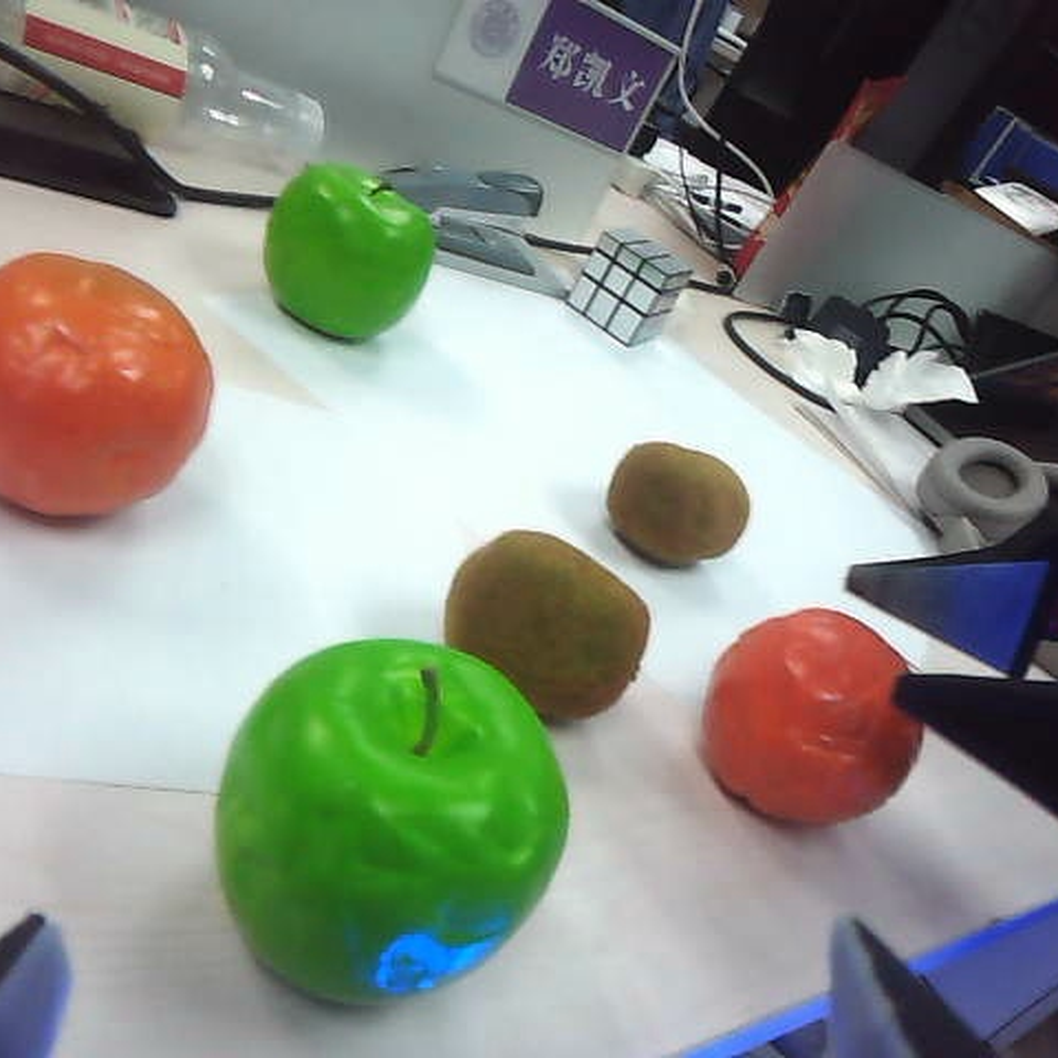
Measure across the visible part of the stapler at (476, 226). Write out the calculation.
Physical size: about 6.4 cm
Opposite edges: (464, 269), (491, 173)
Apparent size = sqrt((491 - 464)^2 + (269 - 173)^2) = 100 px
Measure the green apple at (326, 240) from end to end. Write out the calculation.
Physical size: about 7.6 cm
Opposite edges: (275, 206), (414, 299)
Apparent size = sqrt((414 - 275)^2 + (299 - 206)^2) = 167 px
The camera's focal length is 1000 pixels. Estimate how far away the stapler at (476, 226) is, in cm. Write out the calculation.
Distance = focal length * physical size / apparent size = 1000 * 6.4 / 100 = 64.0 cm
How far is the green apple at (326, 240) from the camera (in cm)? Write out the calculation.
Distance = focal length * physical size / apparent size = 1000 * 7.6 / 167 = 45.5 cm
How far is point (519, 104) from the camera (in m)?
0.725
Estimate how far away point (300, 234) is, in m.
0.464
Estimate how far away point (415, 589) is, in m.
0.375
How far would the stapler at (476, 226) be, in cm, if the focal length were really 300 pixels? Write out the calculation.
Distance = focal length * physical size / apparent size = 300 * 6.4 / 100 = 19.2 cm
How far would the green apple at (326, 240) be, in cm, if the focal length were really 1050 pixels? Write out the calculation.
Distance = focal length * physical size / apparent size = 1050 * 7.6 / 167 = 47.8 cm
